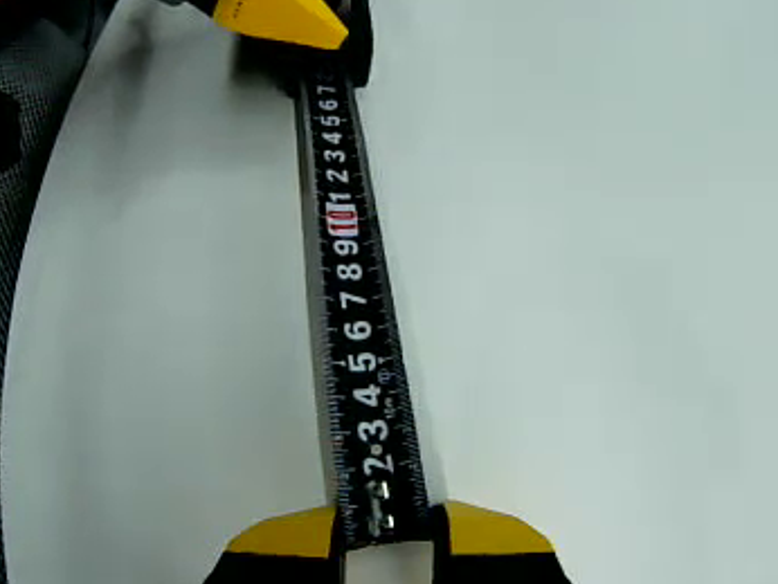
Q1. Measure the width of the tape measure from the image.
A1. 21 millimetres

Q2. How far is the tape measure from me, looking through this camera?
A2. 105 millimetres

